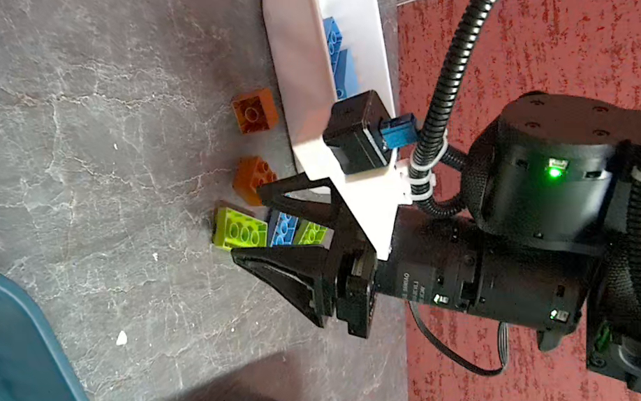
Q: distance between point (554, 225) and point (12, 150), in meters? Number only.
0.292
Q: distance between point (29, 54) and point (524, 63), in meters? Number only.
0.786
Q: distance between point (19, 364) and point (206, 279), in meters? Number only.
0.190
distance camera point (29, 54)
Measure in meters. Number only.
0.242
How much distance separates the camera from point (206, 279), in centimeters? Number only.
37.7
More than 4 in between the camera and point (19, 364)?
Yes
